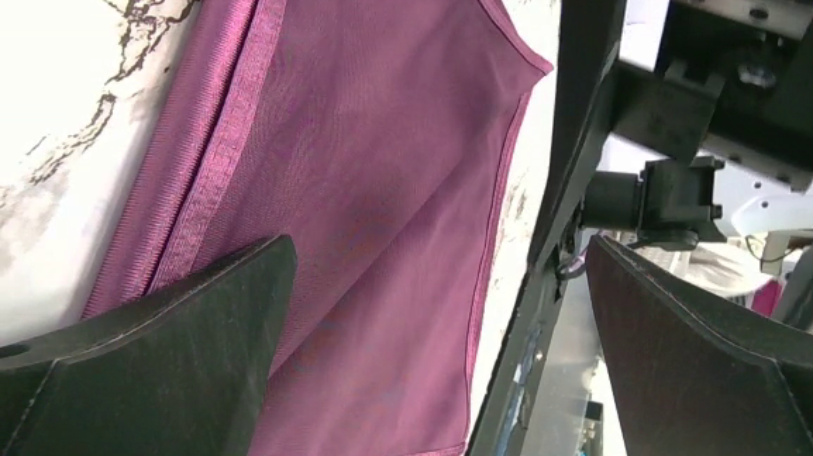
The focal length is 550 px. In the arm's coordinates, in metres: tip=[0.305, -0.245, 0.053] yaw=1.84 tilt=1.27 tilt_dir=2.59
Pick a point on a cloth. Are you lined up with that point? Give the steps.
Cloth: at (358, 73)
Where the gripper would land if it went straight down: (307, 232)
Offset right in the picture ≈ 0.029 m
Offset up in the picture ≈ 0.047 m
Picture right, in the arm's axes = (cos(yaw), sin(yaw)) = (cos(1.84), sin(1.84)) = (-0.266, 0.964)
Picture up, in the arm's axes = (-sin(yaw), cos(yaw)) = (-0.964, -0.266)
Move = offset right × picture right + offset up × picture up = 0.029 × (-0.266, 0.964) + 0.047 × (-0.964, -0.266) = (-0.053, 0.015) m
Goal = tip + move = (0.305, -0.245) + (-0.053, 0.015) = (0.252, -0.230) m
Distance to move = √((-0.053)² + 0.015²) = 0.055 m
Lined up (within 0.02 m)? 0.055 ≥ 0.02, so no
